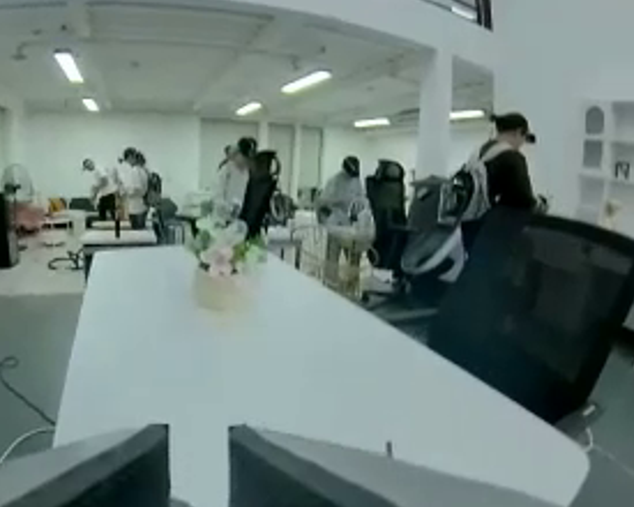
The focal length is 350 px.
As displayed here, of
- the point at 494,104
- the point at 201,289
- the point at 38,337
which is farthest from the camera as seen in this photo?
the point at 494,104

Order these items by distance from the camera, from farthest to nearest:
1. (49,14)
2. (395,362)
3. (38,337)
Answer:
(49,14), (38,337), (395,362)

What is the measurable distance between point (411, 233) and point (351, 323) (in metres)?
2.129

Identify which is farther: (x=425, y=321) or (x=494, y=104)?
(x=494, y=104)

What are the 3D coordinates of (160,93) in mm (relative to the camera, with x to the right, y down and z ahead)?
(-2194, -2442, 4505)

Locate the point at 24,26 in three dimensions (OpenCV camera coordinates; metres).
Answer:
(-2.720, -2.393, 2.257)

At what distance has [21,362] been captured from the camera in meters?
1.468

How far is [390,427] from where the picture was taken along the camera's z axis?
1.392ft

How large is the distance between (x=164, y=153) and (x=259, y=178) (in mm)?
3983

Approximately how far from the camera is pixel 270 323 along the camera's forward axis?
26.43 inches

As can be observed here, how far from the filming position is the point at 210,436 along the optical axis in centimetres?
35.1

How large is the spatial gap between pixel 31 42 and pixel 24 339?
10.990ft

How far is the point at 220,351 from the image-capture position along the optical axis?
540mm

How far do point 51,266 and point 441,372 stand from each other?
4.367m

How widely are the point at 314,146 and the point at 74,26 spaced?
4.155m

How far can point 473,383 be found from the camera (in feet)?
1.780

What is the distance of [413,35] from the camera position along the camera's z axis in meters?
3.146

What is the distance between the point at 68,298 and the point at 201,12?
3.099 m

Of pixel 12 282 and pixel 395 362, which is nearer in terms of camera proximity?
pixel 395 362

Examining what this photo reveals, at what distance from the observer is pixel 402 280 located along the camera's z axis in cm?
316.0

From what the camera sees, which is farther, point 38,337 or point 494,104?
point 494,104

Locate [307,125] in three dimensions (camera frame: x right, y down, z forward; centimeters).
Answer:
(-8.8, -215.2, 579.1)

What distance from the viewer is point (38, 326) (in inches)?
77.33
